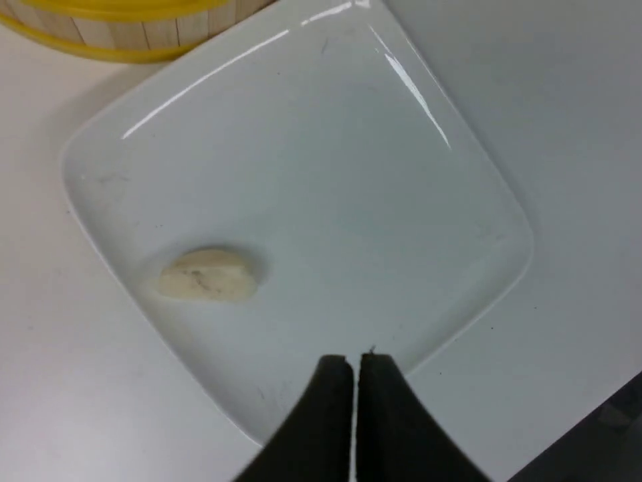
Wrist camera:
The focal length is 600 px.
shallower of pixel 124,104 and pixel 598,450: Pixel 124,104
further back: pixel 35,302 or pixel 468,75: Pixel 468,75
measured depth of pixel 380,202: 389mm
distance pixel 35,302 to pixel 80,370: 47mm
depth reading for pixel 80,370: 357mm
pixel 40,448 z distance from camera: 349mm
